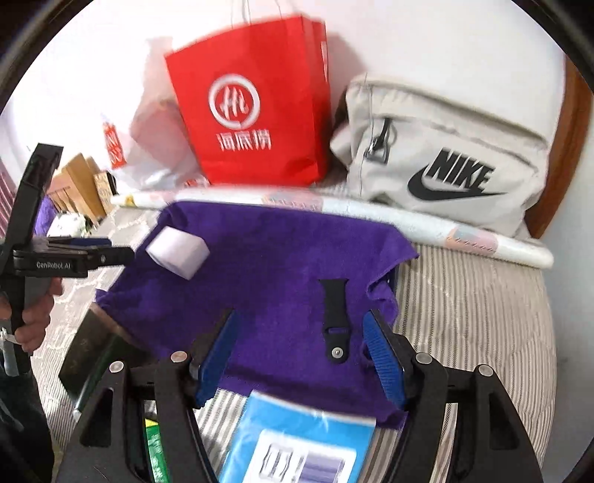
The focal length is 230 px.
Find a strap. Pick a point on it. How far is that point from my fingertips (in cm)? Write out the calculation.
Where the fingertips would meet: at (304, 316), depth ≈ 12.9 cm
Strap: at (336, 319), depth ≈ 21.9 cm
Ahead = object depth − fingertip depth = 21.9 − 12.9 = 9.0 cm
Right of the fingertips ≈ 3.3 cm
Down from the fingertips ≈ 2.9 cm
Total distance = √(ahead² + right² + down²) = √(9.0² + 3.3² + 2.9²) = 10.0 cm
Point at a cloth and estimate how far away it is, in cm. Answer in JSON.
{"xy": [259, 268], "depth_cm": 26.9}
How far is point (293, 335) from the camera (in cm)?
21.3
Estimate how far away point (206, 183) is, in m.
0.406
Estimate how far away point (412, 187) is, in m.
0.255
